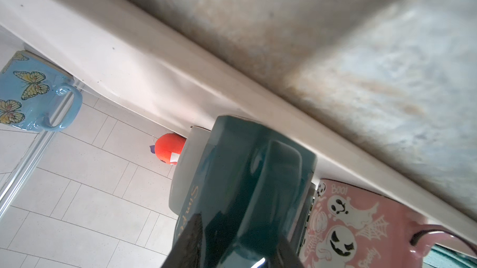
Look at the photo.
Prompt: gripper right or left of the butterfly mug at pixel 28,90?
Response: Right

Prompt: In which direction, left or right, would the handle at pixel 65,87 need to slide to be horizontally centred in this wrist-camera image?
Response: Right

